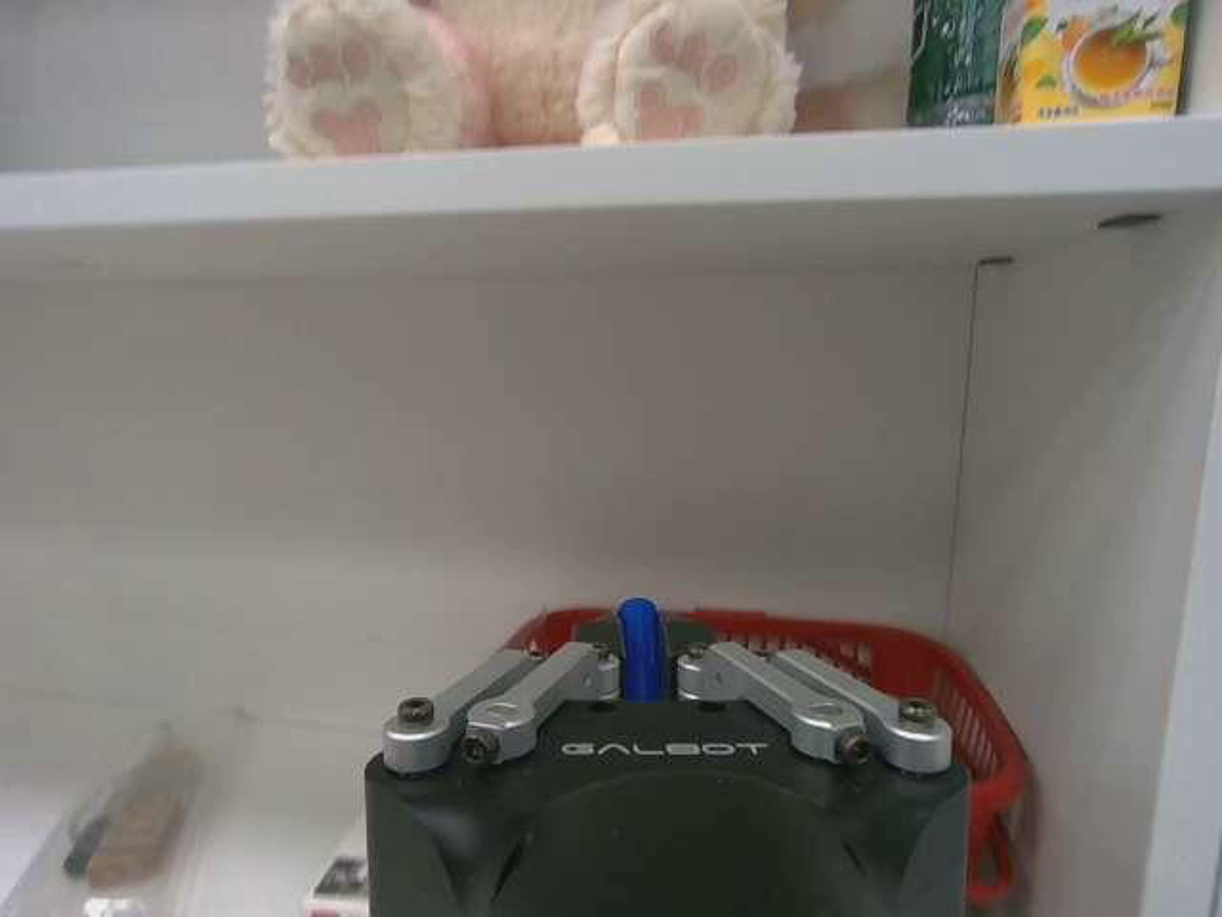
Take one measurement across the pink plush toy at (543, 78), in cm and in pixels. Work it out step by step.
Physical size ≈ 17.6 cm
Edges: (270, 78), (797, 78)
Size in pixels = 797 - 270 = 527 px
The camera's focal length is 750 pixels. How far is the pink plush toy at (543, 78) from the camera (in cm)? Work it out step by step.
Depth = focal length · physical size / size in pixels = 750 · 17.6 / 527 = 25.0 cm
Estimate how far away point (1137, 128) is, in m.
0.185
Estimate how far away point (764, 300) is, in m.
0.448
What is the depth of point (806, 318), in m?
0.446
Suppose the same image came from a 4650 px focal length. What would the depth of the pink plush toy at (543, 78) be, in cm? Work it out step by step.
Depth = focal length · physical size / size in pixels = 4650 · 17.6 / 527 = 155.3 cm
